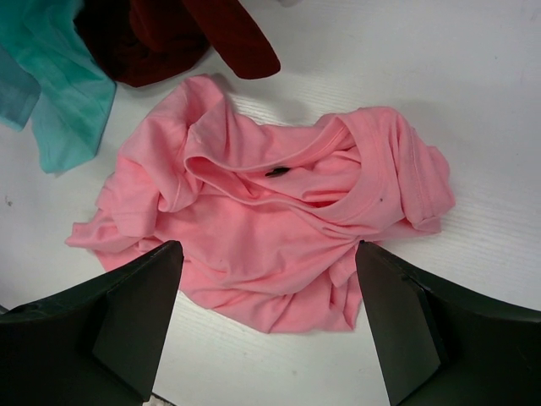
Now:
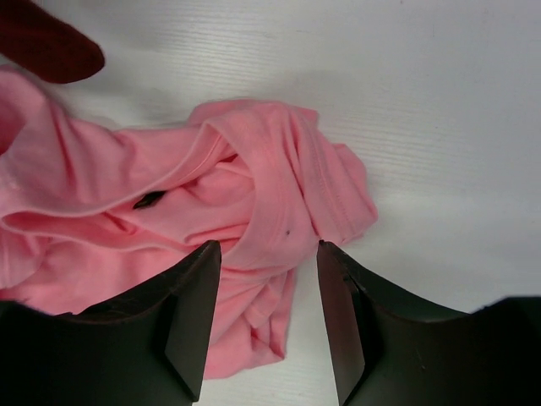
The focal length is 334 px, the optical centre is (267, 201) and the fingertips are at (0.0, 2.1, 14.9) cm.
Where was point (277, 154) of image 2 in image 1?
[382, 144]
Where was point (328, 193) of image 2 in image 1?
[417, 176]
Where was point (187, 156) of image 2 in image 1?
[315, 140]
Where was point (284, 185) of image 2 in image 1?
[384, 165]
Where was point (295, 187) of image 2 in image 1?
[392, 168]
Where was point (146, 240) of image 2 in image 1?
[270, 197]
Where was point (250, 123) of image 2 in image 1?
[367, 120]
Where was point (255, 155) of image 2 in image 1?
[366, 142]
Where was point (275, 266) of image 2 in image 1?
[367, 226]
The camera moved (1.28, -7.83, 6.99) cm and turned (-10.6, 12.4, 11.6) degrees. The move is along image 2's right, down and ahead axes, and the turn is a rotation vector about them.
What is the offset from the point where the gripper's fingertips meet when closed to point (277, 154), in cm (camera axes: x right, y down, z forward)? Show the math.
In image 1: (382, 144)
Lens distortion: small
With the camera's turn undone = (382, 144) rotated by (10.6, -12.4, -11.6) degrees = (290, 67)
Shift in y = 67 - 154 = -87 px
Pixels from centre = 67 - 201 = -134 px
Depth = (focal length * move down - pixels from centre * move ahead) / shift = (334 * (-7.83) - (-134) * 6.99) / (-87) = (-2615.22 - (-936.66)) / (-87) = -1678.56 / (-87) = 19.3 cm
Right of the camera = (x - centre x) * depth / focal length = (277 - 267) * 19.3 / 334 = 0.6 cm
Down from the camera = (y - centre y) * depth / focal length = (154 - 201) * 19.3 / 334 = -2.7 cm
From the fingertips = (right, down, depth) - fingertips = (0.6, -2.7, 19.3) - (0.0, 2.1, 14.9) = (0.6, -4.8, 4.4) cm
Between the fingers? no
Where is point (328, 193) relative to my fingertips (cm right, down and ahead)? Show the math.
In image 1: (417, 176)
Lens distortion: small
With the camera's turn undone = (417, 176) rotated by (10.6, -12.4, -11.6) degrees = (327, 94)
Shift in y = 94 - 193 = -99 px
Pixels from centre = 94 - 201 = -107 px
Depth = (focal length * move down - pixels from centre * move ahead) / shift = (334 * (-7.83) - (-107) * 6.99) / (-99) = (-2615.22 - (-747.93)) / (-99) = -1867.29 / (-99) = 18.9 cm
Right of the camera = (x - centre x) * depth / focal length = (328 - 267) * 18.9 / 334 = 3.5 cm
Down from the camera = (y - centre y) * depth / focal length = (193 - 201) * 18.9 / 334 = -0.5 cm
From the fingertips = (right, down, depth) - fingertips = (3.5, -0.5, 18.9) - (0.0, 2.1, 14.9) = (3.5, -2.6, 4.0) cm
Between the fingers? no
